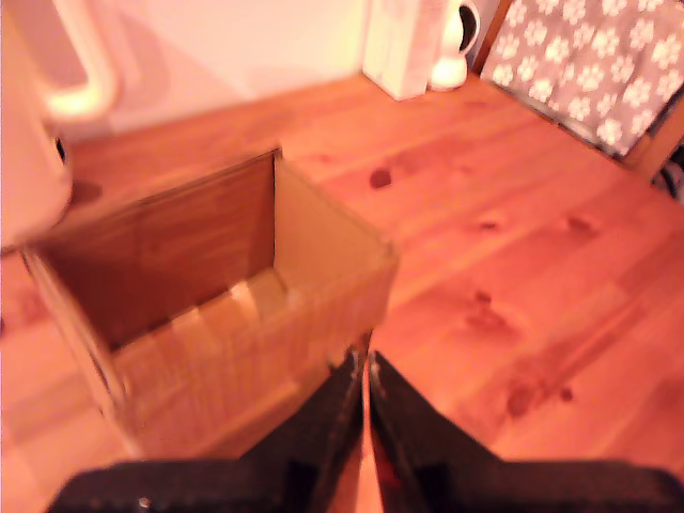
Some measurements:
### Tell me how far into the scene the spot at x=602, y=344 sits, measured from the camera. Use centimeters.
About 44.2 cm

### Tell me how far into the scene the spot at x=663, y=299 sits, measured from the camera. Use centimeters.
About 48.9 cm

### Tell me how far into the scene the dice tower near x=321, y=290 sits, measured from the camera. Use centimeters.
About 23.7 cm

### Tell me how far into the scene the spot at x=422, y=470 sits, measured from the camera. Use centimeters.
About 6.9 cm

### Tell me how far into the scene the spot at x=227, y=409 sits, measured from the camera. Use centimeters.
About 24.1 cm

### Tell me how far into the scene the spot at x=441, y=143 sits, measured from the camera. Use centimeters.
About 63.4 cm

